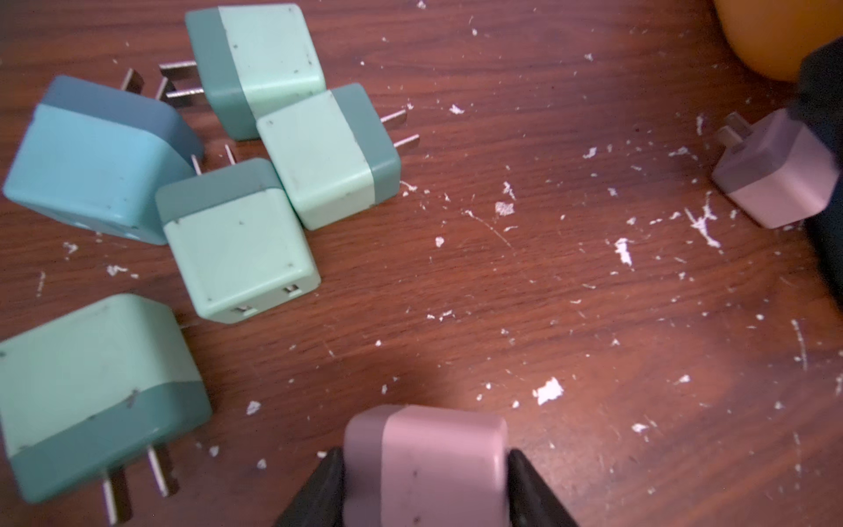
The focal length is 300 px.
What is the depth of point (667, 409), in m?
0.14
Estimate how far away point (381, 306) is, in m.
0.13
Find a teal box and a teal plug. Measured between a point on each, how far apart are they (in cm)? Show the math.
Teal box: pixel (103, 390), depth ≈ 8.5 cm
Teal plug: pixel (332, 149), depth ≈ 11.4 cm
Offset in the image plane ≈ 9.6 cm
Depth offset = 11.4 - 8.5 = 2.9 cm
Total distance = sqrt(offset in the image plane^2 + depth offset^2) = sqrt(9.6^2 + 2.9^2) = 10.0 cm
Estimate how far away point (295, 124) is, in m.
0.11
